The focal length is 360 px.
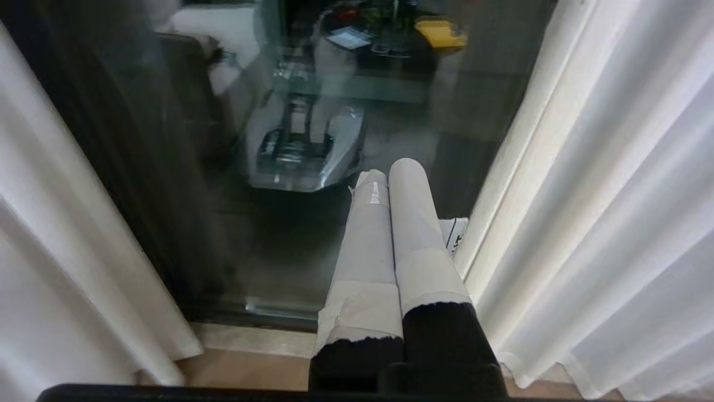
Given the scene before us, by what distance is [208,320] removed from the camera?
3.770 ft

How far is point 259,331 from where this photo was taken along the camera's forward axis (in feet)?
3.767

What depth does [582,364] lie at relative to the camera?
103.4cm

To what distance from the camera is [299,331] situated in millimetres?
1154

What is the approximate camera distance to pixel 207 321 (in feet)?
3.775
